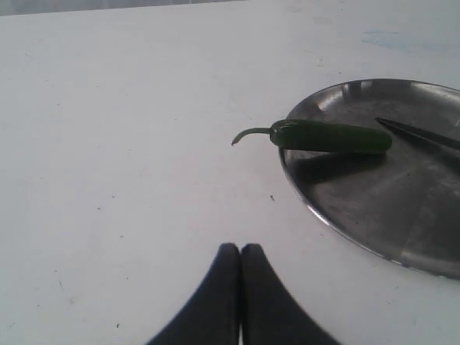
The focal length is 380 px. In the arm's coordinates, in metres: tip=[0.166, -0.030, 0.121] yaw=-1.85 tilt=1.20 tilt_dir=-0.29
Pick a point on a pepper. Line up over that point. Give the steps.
Pepper: pixel (330, 137)
Where the gripper would land: below the image
Gap right in the image ≈ 0.082 m
Gap up in the image ≈ 0.191 m
Image right, in the arm's axes = (cos(yaw), sin(yaw)) = (cos(-1.85), sin(-1.85)) = (-0.276, -0.961)
Image up, in the arm's axes = (-sin(yaw), cos(yaw)) = (0.961, -0.276)
Move = gap right × image right + gap up × image up = 0.082 × (-0.276, -0.961) + 0.191 × (0.961, -0.276) = (0.161, -0.132) m
Goal = tip + move = (0.166, -0.030) + (0.161, -0.132) = (0.327, -0.162) m
Distance to move = √(0.161² + (-0.132)²) = 0.208 m
Lined up already (within 0.02 m)? 0.208 ≥ 0.02, so no
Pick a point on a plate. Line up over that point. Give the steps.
Plate: pixel (376, 209)
Where the gripper would land: below the image
Gap right in the image ≈ 0.109 m
Gap up in the image ≈ 0.130 m
Image right, in the arm's axes = (cos(yaw), sin(yaw)) = (cos(-1.85), sin(-1.85)) = (-0.276, -0.961)
Image up, in the arm's axes = (-sin(yaw), cos(yaw)) = (0.961, -0.276)
Move = gap right × image right + gap up × image up = 0.109 × (-0.276, -0.961) + 0.130 × (0.961, -0.276) = (0.095, -0.141) m
Goal = tip + move = (0.166, -0.030) + (0.095, -0.141) = (0.261, -0.171) m
Distance to move = √(0.095² + (-0.141)²) = 0.170 m
Lined up already (within 0.02 m)? 0.170 ≥ 0.02, so no
